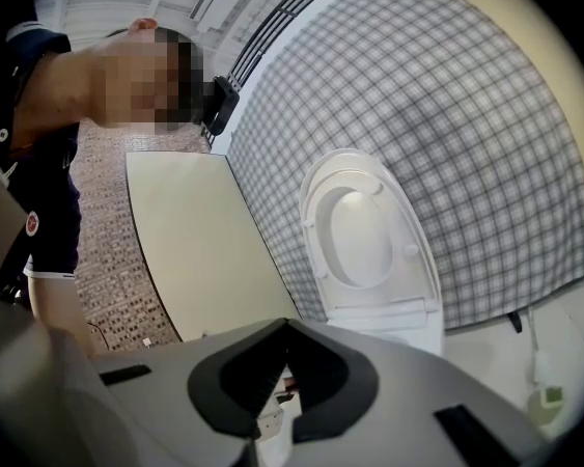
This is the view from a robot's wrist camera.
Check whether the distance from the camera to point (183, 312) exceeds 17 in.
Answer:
Yes.
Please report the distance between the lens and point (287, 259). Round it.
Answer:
45 in.
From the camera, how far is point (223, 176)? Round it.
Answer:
49 in.
